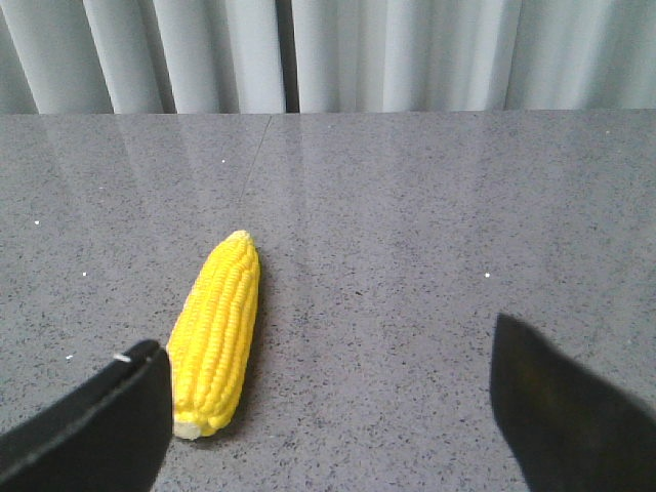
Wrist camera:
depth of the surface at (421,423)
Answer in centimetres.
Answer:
Roughly 30.3 centimetres from the viewpoint.
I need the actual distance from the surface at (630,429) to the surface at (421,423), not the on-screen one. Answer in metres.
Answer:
Straight line: 0.245 metres.
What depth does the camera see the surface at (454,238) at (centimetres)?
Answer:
About 44.9 centimetres.
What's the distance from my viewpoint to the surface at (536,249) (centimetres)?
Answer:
About 43.1 centimetres from the camera.
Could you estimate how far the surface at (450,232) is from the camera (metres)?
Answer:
Somewhere near 0.456 metres.
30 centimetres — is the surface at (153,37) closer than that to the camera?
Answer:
No
